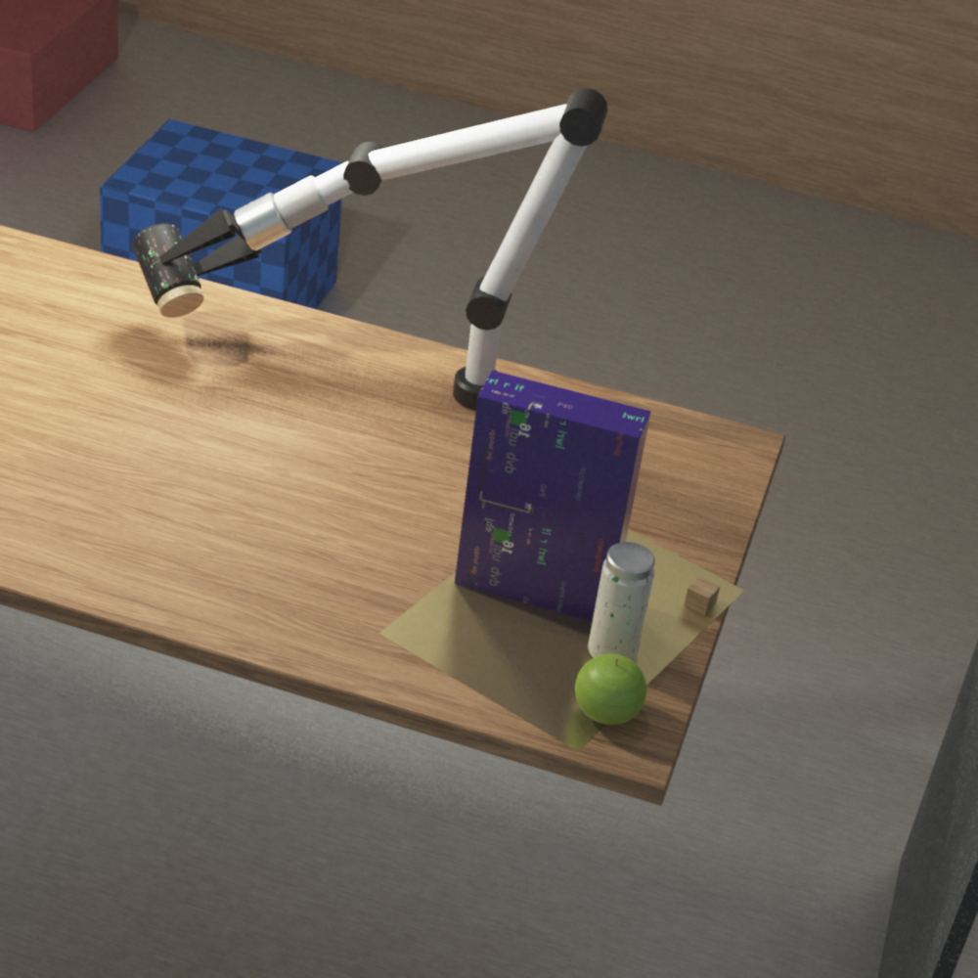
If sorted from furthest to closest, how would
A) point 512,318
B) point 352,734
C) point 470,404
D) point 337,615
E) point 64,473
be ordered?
point 512,318
point 352,734
point 470,404
point 64,473
point 337,615

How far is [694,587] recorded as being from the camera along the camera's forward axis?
240.8 cm

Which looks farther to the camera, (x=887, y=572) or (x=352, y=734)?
(x=887, y=572)

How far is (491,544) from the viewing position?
92.77 inches

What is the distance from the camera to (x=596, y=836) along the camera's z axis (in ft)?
10.204

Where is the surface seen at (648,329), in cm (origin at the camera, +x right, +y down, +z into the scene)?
(34.9, -34.9, 428.8)

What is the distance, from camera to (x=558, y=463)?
7.406ft

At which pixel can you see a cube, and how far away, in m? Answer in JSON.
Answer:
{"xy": [701, 596], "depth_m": 2.399}

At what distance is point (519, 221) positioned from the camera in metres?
2.530

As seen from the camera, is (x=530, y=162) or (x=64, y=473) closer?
(x=64, y=473)

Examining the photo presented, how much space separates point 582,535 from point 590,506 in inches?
1.79

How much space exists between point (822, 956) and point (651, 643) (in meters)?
0.856

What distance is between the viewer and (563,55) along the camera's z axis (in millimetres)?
4858

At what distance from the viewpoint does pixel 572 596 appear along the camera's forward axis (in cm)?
236.7

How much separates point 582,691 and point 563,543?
0.198 metres

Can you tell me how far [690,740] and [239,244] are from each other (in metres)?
1.178

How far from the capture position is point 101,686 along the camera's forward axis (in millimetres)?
3256

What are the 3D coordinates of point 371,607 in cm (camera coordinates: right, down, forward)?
(-14.2, 14.3, 236.1)
